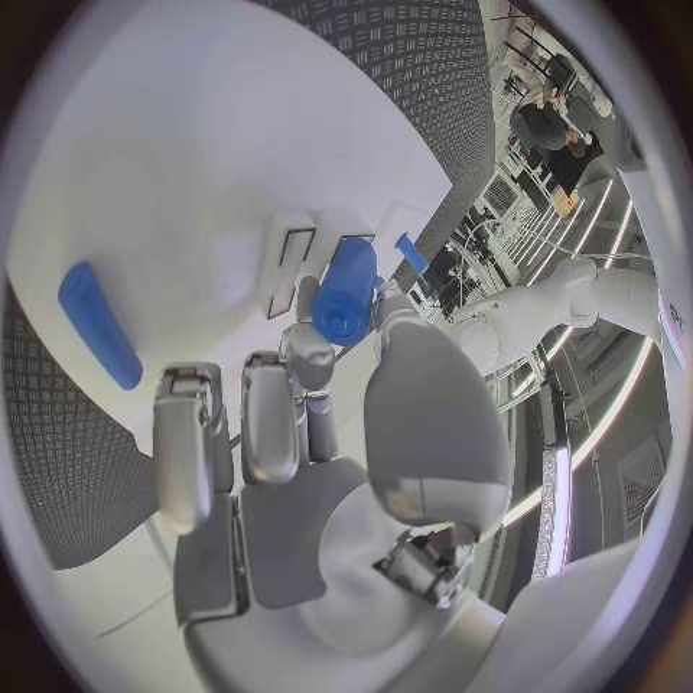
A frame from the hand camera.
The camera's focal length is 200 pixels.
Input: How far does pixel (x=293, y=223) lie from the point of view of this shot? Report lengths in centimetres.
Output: 8.7 centimetres
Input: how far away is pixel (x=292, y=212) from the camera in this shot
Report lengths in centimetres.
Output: 9.1 centimetres
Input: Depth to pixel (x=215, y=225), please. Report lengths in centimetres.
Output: 6.6 centimetres
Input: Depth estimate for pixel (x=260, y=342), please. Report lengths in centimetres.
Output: 15.9 centimetres
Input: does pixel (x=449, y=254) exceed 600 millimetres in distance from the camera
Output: yep
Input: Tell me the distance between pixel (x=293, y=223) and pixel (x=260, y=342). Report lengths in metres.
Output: 0.097 metres
